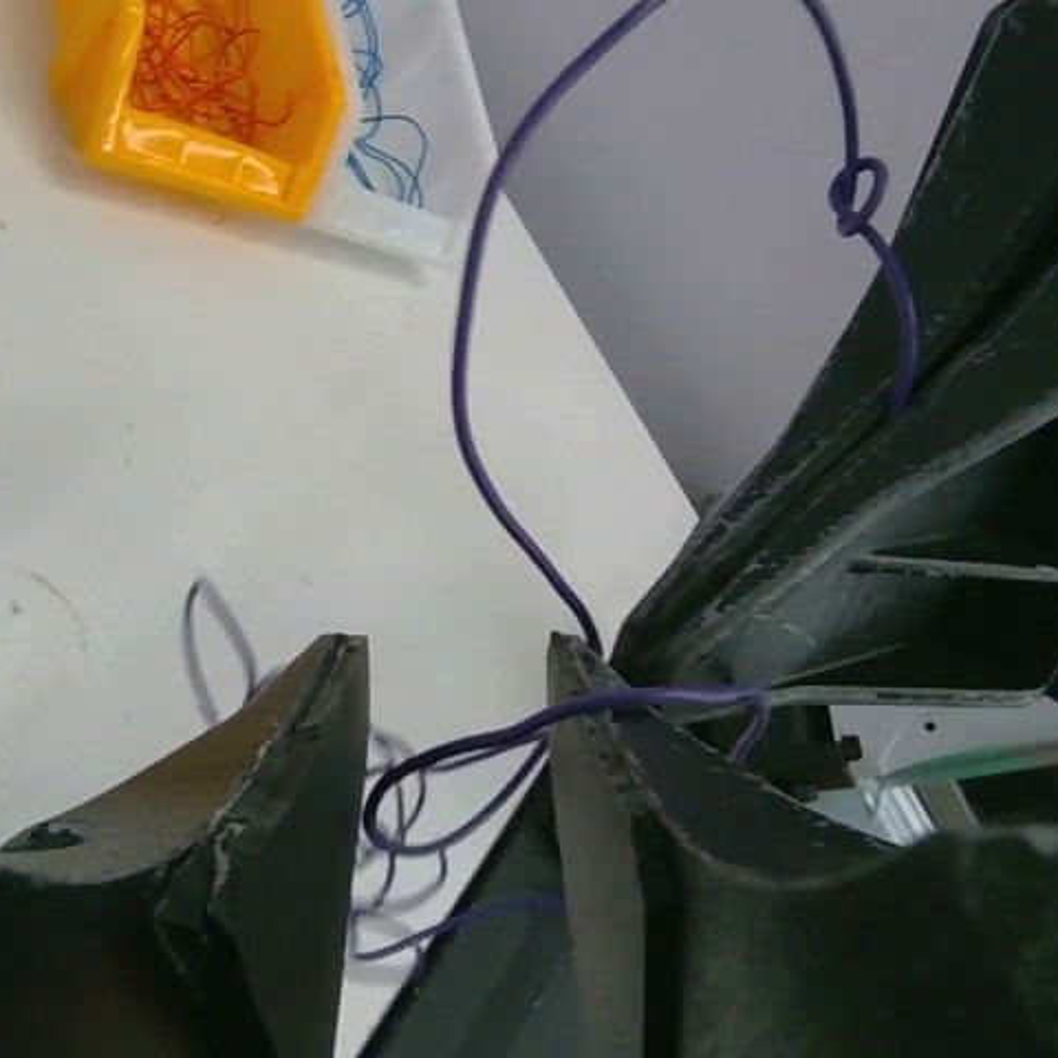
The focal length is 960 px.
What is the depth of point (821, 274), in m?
0.703
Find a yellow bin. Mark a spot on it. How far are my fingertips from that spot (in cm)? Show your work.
Where the fingertips would meet: at (457, 658), depth ~ 14.9 cm
Yellow bin: at (263, 175), depth ~ 47.6 cm
Ahead = object depth - fingertip depth = 47.6 - 14.9 = 32.7 cm
Right of the fingertips ~ -10.0 cm
Down from the fingertips ~ -20.0 cm
Distance = sqrt(ahead**2 + right**2 + down**2) = sqrt(32.7**2 + (-10.0)**2 + (-20.0)**2) = 39.6 cm
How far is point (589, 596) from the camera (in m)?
0.630
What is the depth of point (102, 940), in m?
0.048
